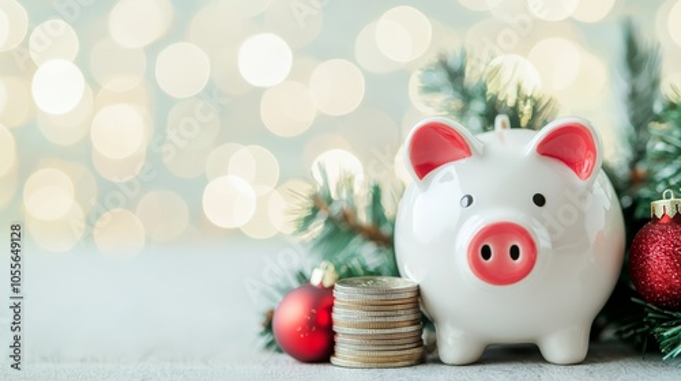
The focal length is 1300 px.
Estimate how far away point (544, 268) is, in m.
0.384
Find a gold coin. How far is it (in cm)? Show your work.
Location: (373, 365)
Edge pixels: (331, 362), (420, 362)
Apparent span = 420 - 331 = 89 px
Real span ≈ 2.7 cm
Distance from the camera = focal length × real span / apparent span = 1300 × 2.7 / 89 = 39.4 cm
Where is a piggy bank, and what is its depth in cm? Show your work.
Location: (510, 236)
Edge pixels: (480, 135), (545, 358)
Apparent span = √((545 - 480)² + (358 - 135)²) = 232 px
Real span ≈ 7.0 cm
Distance from the camera = focal length × real span / apparent span = 1300 × 7.0 / 232 = 39.2 cm
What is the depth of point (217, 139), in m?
0.582
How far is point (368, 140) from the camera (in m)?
0.579
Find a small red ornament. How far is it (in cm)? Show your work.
Location: (308, 317)
Edge pixels: (297, 358), (323, 263)
Apparent span = √((323 - 297)² + (358 - 263)²) = 98 px
Real span ≈ 3.1 cm
Distance from the camera = focal length × real span / apparent span = 1300 × 3.1 / 98 = 41.1 cm
